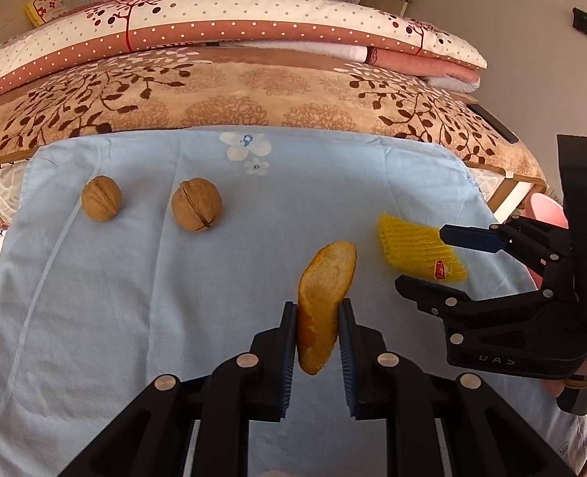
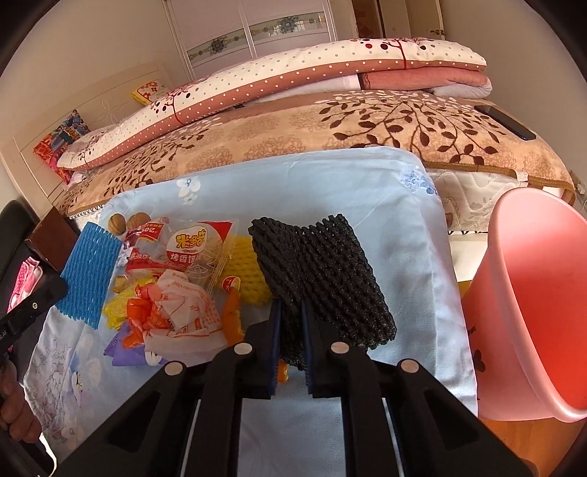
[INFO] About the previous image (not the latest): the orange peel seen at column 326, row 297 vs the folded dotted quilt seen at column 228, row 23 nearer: orange peel
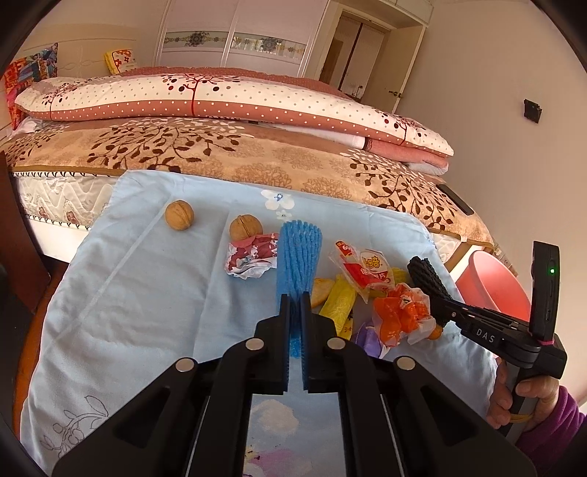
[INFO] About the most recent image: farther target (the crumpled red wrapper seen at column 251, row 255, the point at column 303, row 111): point at column 303, row 111
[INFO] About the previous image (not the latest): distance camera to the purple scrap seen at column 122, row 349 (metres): 0.121
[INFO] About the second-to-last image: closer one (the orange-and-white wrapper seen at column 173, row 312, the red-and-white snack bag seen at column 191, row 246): orange-and-white wrapper
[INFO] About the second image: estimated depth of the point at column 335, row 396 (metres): 0.066
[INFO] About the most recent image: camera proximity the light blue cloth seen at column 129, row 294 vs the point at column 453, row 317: light blue cloth seen at column 129, row 294
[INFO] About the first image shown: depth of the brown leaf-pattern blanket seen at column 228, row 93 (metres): 0.312
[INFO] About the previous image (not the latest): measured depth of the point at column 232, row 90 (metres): 0.444
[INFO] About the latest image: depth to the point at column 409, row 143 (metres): 0.588
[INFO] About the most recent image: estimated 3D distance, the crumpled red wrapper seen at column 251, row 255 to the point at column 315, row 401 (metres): 0.143
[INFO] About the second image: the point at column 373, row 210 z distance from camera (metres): 0.187
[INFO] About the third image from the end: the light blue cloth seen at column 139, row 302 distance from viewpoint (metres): 0.145
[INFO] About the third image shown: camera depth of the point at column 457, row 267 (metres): 0.609
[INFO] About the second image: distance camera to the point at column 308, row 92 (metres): 0.447
